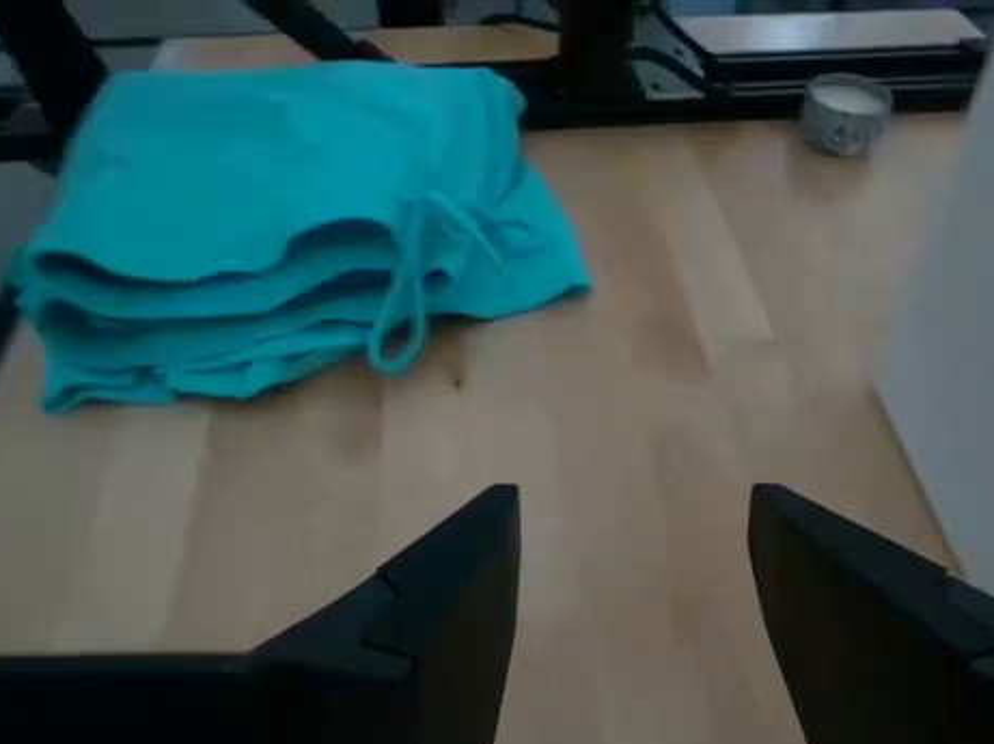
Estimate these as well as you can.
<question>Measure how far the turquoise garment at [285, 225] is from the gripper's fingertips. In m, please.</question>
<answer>~0.295 m</answer>
